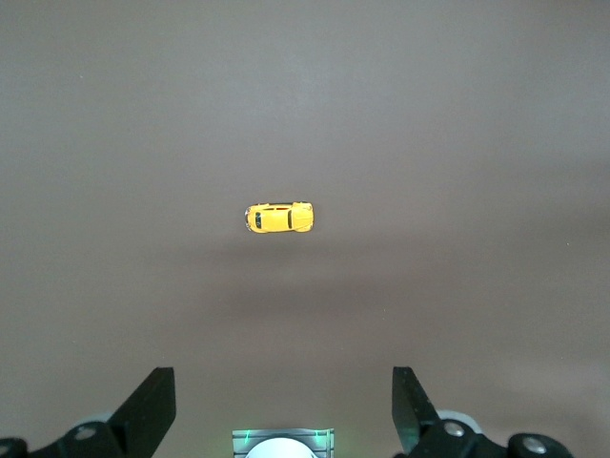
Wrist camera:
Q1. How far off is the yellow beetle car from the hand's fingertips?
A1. 431 mm

